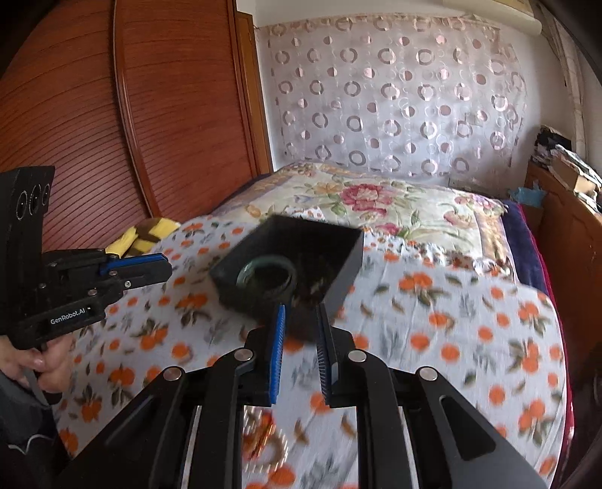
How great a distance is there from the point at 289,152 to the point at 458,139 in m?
1.616

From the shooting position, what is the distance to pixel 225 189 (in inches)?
46.69

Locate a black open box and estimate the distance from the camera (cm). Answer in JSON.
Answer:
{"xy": [348, 260], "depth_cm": 21.7}

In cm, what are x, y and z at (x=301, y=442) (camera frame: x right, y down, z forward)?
(0.1, 14.7, 13.6)

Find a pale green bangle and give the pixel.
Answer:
(262, 265)

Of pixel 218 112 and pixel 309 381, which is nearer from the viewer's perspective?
pixel 309 381

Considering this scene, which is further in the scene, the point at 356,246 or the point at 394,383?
the point at 356,246

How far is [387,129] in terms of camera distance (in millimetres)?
1646

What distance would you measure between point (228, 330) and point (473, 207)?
118.7cm

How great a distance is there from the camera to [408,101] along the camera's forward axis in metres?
1.411

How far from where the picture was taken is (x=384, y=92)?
1454 mm

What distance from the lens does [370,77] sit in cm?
142.4

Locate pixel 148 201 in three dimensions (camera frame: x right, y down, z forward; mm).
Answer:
(-618, -214, 781)

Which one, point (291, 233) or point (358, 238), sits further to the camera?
point (291, 233)

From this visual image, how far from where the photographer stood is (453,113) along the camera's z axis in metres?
1.278

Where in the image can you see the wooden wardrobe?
[112, 113]

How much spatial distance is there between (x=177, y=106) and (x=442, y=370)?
46.05 inches

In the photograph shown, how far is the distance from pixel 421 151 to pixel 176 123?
1782 millimetres

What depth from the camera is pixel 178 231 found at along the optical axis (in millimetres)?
433

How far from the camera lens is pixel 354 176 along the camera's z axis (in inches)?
50.10
